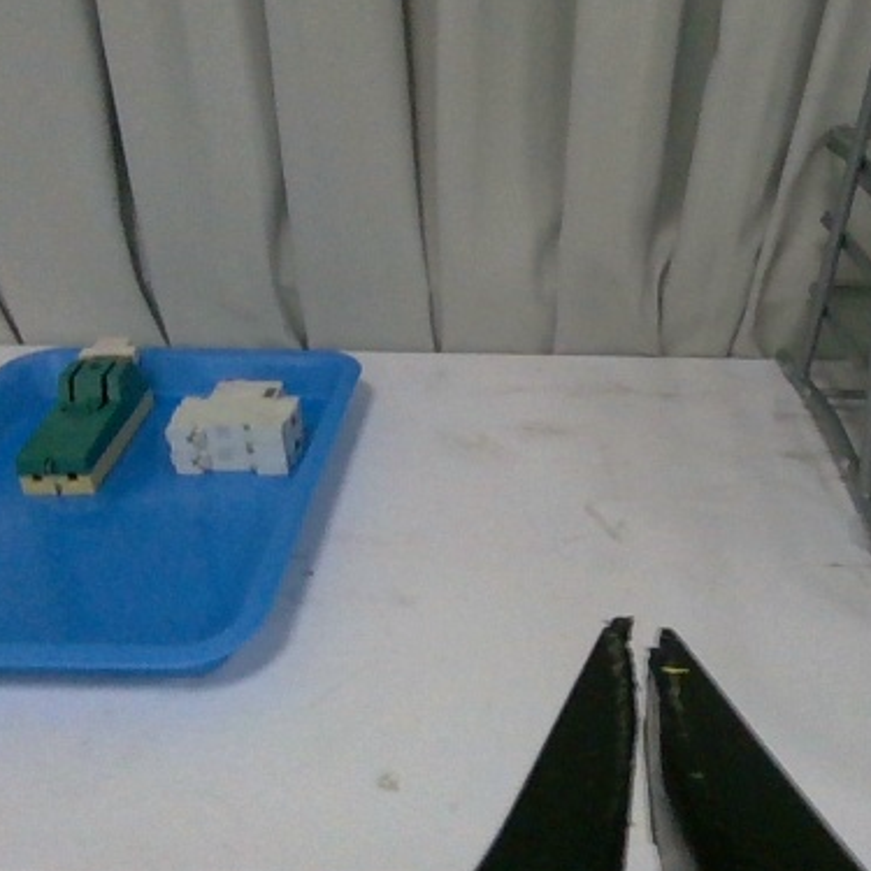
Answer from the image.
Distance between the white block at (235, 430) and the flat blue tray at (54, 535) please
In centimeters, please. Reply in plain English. The straight-line distance between the white block and the flat blue tray is 11.9 cm.
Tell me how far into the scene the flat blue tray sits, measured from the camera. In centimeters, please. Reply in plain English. Along the camera's viewing axis, the flat blue tray is 53.9 cm out.
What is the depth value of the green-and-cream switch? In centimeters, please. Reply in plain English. The green-and-cream switch appears at a camera distance of 60.1 cm.
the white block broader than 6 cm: yes
